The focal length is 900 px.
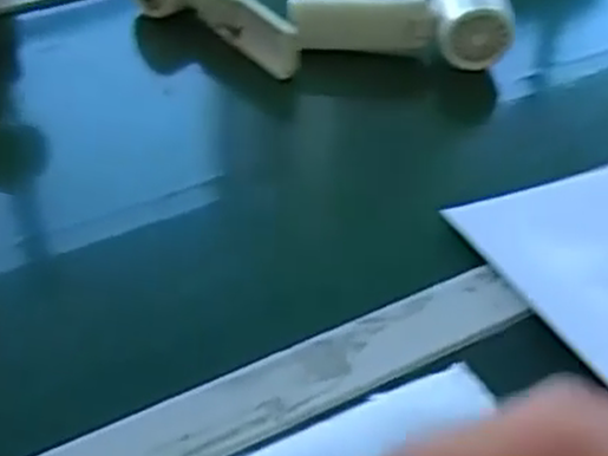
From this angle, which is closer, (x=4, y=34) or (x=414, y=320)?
(x=414, y=320)

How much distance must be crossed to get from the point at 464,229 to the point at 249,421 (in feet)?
0.600

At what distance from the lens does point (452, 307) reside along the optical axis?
496 millimetres

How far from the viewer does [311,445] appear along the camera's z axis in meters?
0.401

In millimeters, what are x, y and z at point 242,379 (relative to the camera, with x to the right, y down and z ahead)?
(-31, 77, 459)

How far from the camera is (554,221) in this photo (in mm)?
551

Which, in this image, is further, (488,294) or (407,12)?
(407,12)

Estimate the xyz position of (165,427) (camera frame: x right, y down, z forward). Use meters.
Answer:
(-0.067, 0.096, 0.439)

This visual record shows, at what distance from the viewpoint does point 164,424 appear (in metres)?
0.439

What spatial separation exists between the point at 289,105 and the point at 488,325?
0.903 ft

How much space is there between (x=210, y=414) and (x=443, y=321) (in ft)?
0.444

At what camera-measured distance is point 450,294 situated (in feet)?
1.663

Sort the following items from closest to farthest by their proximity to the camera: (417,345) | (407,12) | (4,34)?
(417,345) < (407,12) < (4,34)

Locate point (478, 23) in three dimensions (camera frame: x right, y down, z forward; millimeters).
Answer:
(130, -152, 665)

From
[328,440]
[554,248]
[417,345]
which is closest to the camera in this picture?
[328,440]

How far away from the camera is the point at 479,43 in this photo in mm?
669

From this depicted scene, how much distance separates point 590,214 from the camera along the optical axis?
55.8cm

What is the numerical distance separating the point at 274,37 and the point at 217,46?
0.094 m

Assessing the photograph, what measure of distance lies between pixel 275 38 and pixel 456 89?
0.149 m

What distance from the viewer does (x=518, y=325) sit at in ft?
1.591

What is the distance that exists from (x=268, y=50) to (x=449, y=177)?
16.8 cm

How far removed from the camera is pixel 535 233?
54.0cm
